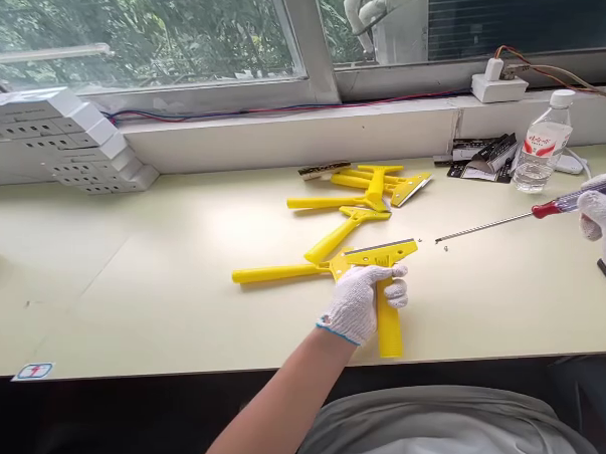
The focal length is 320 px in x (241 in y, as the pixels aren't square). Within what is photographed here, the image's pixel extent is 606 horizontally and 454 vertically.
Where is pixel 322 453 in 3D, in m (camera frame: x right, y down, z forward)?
(0.026, 0.429, 0.433)

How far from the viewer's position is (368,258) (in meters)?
0.414

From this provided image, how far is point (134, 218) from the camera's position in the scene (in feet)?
2.568

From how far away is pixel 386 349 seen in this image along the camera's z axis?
14.01 inches

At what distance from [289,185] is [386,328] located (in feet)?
1.650

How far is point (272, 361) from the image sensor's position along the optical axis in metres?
0.477

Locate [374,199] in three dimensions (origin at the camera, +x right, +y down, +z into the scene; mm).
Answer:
(133, -67, 583)

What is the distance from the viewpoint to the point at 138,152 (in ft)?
2.904

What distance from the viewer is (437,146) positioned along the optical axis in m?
0.694

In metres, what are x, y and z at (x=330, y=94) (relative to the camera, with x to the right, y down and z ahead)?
(0.066, -0.366, 0.711)

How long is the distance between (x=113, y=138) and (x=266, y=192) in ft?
1.049

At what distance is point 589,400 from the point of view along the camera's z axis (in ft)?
1.179

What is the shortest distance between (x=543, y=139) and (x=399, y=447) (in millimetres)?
633

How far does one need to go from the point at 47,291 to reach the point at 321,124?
0.620 m

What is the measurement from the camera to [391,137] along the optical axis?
0.690 meters

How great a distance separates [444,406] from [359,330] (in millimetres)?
230

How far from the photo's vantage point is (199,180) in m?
0.858
